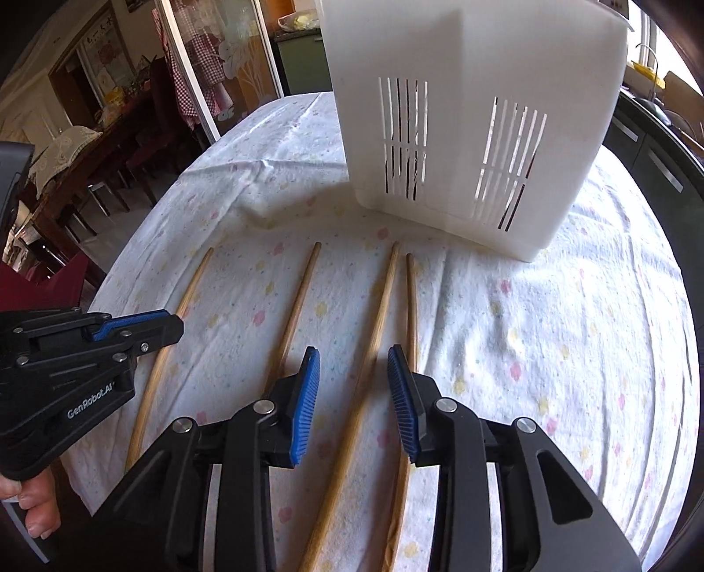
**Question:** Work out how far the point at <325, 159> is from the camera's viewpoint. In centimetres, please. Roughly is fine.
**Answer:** approximately 22 cm

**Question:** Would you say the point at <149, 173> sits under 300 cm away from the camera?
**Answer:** yes

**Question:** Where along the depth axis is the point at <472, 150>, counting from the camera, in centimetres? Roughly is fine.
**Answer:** approximately 11 cm

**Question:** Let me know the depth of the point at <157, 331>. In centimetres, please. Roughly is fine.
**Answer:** approximately 13 cm

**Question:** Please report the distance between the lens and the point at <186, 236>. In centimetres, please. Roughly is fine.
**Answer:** approximately 20 cm

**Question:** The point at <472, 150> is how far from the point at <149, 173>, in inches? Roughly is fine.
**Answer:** approximately 113 in

